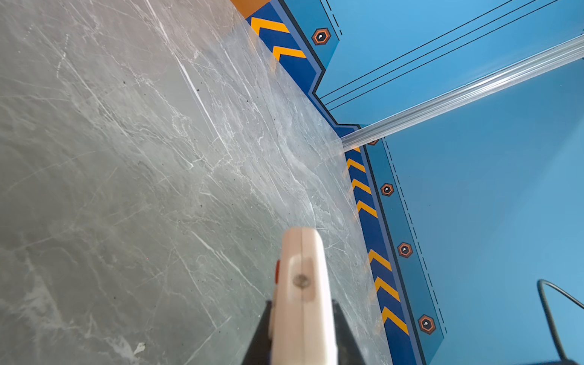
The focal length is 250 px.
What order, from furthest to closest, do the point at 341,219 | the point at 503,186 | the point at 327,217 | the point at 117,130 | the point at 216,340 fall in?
1. the point at 503,186
2. the point at 341,219
3. the point at 327,217
4. the point at 216,340
5. the point at 117,130

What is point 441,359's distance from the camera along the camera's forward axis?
0.698 metres

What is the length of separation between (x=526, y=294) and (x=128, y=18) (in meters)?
0.951

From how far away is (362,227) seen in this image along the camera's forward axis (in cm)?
90.1

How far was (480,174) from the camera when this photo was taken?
2.465ft

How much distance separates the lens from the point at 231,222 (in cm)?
30.3

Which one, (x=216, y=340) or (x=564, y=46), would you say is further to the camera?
(x=564, y=46)

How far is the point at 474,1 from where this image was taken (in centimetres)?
55.3

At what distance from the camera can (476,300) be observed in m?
0.686

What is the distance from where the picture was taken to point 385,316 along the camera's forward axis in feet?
2.604

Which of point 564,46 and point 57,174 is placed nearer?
point 57,174

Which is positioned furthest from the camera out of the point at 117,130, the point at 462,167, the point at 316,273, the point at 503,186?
the point at 462,167

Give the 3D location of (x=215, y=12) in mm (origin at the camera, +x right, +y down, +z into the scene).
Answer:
(-124, -260, 409)

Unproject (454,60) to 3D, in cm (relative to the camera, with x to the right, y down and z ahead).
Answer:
(47.3, -33.3, 70.1)

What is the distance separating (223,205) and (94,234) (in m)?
0.130

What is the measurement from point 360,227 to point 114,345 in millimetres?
724

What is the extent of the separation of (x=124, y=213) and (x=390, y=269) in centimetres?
79.9

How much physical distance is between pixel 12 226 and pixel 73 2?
0.579 ft

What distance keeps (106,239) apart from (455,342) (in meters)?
0.847

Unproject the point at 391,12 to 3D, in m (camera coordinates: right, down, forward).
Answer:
(0.231, -0.368, 0.560)

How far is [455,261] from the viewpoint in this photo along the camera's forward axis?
733mm

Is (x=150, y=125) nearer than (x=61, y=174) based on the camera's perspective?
No

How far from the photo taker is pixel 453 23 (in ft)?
1.961
